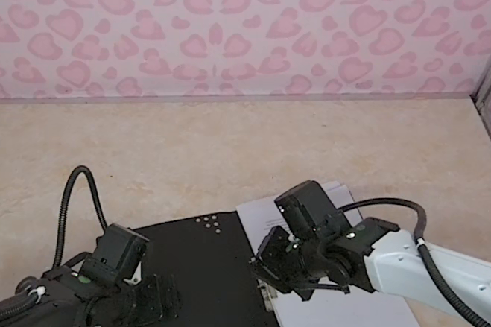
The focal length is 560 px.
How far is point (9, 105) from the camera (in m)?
1.242
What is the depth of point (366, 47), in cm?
116.8
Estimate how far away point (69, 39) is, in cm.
114.8
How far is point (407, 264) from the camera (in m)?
0.588
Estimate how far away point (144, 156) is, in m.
1.135
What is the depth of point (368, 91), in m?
1.262
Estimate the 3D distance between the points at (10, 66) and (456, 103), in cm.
98.5
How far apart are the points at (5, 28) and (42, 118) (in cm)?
20.5
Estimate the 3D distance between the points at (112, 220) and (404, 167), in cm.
58.7
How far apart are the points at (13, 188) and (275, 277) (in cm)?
56.1
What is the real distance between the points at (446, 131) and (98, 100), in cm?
76.0
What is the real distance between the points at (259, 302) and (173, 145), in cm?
38.2
